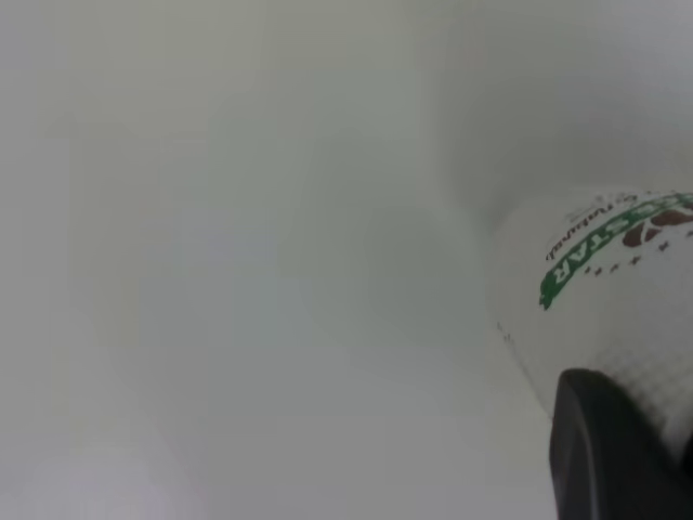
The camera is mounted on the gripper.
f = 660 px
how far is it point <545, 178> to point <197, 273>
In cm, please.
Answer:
17.7 cm.
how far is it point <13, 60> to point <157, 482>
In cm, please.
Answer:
24.0 cm.
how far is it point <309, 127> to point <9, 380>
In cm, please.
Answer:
23.6 cm.
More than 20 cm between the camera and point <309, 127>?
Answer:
Yes.
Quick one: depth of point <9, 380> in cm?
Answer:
39.0 cm.
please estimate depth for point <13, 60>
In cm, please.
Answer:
35.4 cm.
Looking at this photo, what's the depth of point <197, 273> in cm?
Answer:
34.3 cm.
